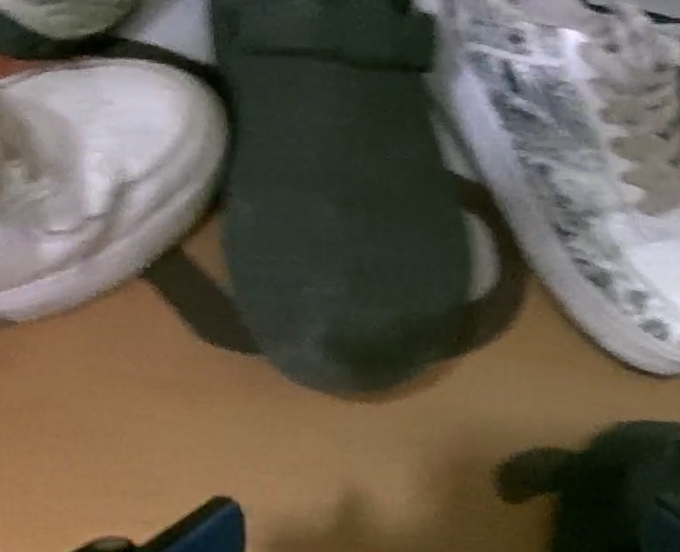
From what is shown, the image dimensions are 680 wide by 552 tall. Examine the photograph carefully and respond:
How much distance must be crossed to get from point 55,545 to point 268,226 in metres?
0.154

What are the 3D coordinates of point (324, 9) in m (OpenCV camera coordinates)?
(-0.010, -0.120, 0.278)

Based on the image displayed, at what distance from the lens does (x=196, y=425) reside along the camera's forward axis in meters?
0.270

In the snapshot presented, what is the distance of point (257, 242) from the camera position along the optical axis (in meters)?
0.257

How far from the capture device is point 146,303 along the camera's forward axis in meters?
0.284

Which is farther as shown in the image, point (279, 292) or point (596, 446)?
point (596, 446)

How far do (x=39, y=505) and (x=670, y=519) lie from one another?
229mm

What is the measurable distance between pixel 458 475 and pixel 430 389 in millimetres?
45

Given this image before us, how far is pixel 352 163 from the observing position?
10.80 inches

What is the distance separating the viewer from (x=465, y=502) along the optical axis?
0.972 feet

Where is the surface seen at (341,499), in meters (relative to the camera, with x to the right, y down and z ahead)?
(-0.001, 0.099, 0.278)

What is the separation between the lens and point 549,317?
0.358 meters

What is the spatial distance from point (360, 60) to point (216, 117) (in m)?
0.069

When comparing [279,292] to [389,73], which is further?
[389,73]

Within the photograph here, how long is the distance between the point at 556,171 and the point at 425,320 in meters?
0.130

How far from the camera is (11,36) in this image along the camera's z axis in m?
0.268

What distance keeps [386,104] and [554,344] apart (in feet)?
0.545

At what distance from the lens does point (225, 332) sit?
11.40 inches

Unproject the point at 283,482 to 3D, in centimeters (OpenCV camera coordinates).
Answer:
(-2.6, 8.8, 27.3)

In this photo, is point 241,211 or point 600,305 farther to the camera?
point 600,305

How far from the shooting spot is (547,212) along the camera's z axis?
331 millimetres
